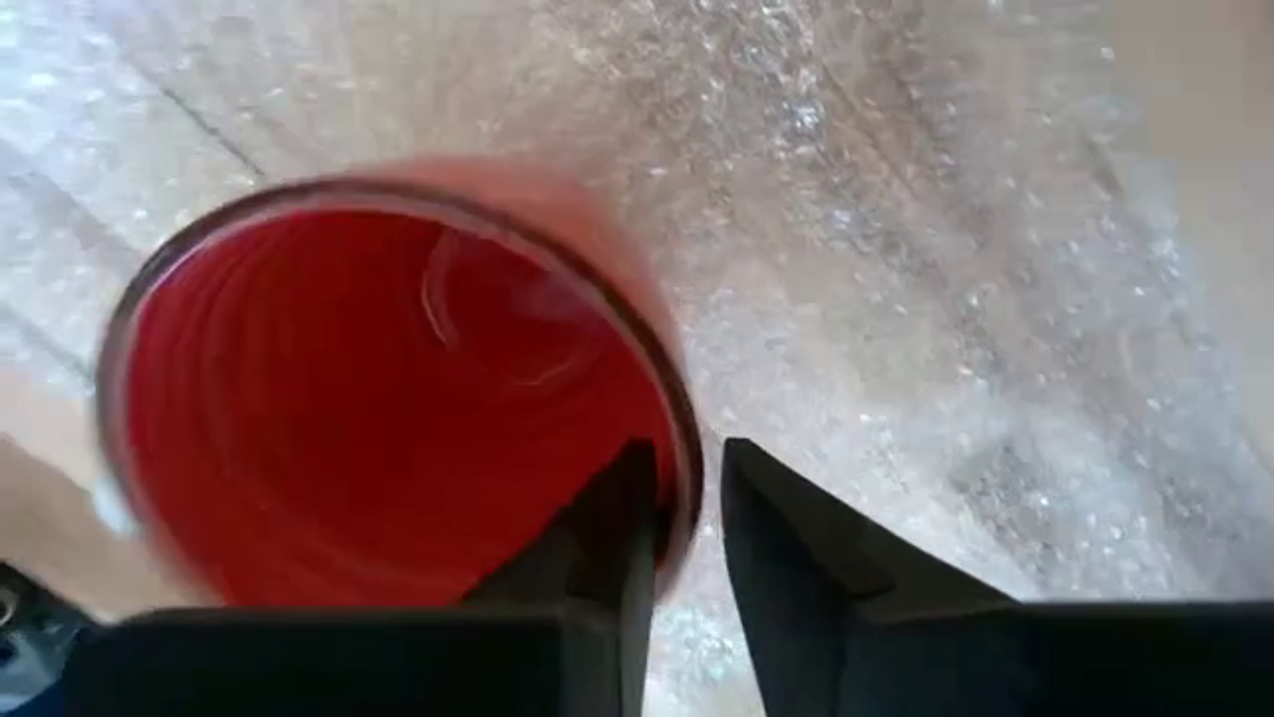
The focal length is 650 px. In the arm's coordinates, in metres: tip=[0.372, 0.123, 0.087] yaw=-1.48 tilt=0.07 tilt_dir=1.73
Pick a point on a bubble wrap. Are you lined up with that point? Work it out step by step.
Bubble wrap: pixel (872, 172)
Where the gripper would land: (693, 316)
Error right in the image ≈ 0.048 m
Error up in the image ≈ 0.042 m
Image right, in the arm's axes = (cos(yaw), sin(yaw)) = (cos(-1.48), sin(-1.48)) = (0.091, -0.996)
Image up, in the arm's axes = (-sin(yaw), cos(yaw)) = (0.996, 0.091)
Move = error right * image right + error up * image up = 0.048 * (0.091, -0.996) + 0.042 * (0.996, 0.091) = (0.046, -0.044) m
Target = tip + move = (0.372, 0.123) + (0.046, -0.044) = (0.418, 0.079) m
Length of the move = sqrt(0.046^2 + (-0.044)^2) = 0.064 m
Lined up (within 0.02 m)? 0.064 >= 0.02, so no
